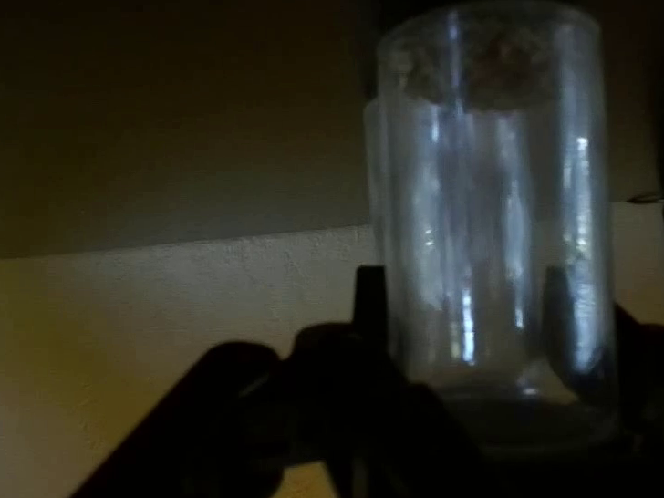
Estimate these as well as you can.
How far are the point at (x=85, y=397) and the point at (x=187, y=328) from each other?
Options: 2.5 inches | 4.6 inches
4.6 inches
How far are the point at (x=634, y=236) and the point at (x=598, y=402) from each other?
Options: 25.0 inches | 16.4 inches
16.4 inches
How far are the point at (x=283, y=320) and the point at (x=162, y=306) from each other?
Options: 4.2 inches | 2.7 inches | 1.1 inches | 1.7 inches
4.2 inches
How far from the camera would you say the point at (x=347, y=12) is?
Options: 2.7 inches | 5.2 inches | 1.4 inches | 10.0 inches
5.2 inches
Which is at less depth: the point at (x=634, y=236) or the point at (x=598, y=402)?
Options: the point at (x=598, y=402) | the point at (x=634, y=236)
the point at (x=598, y=402)
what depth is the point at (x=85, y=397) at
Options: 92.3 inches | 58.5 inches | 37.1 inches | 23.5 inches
23.5 inches
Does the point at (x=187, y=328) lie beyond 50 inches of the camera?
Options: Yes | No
No
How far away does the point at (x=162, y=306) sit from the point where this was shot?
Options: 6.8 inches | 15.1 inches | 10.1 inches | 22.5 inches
22.5 inches
